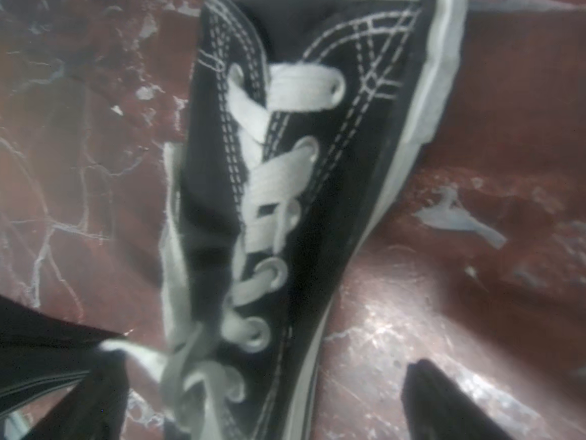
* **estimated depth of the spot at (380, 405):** 142 mm.
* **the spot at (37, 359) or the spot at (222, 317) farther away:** The spot at (37, 359).
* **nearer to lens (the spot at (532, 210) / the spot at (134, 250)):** The spot at (532, 210).
